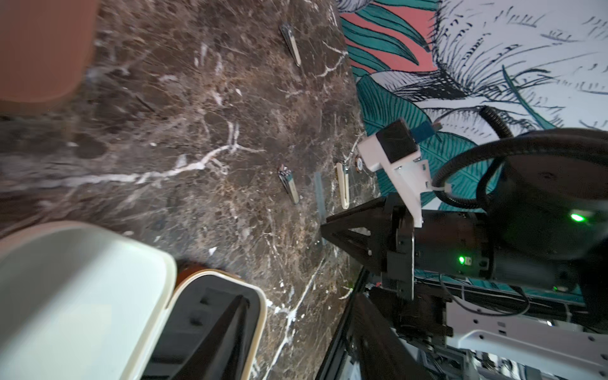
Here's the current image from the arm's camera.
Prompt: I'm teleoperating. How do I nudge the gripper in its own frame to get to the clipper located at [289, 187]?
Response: 1.2 centimeters to the left; 4.7 centimeters down; 19.6 centimeters forward

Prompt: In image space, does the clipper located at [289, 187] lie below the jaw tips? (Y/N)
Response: N

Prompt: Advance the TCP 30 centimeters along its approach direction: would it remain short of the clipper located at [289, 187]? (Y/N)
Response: N

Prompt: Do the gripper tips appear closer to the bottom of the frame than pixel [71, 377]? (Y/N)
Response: N

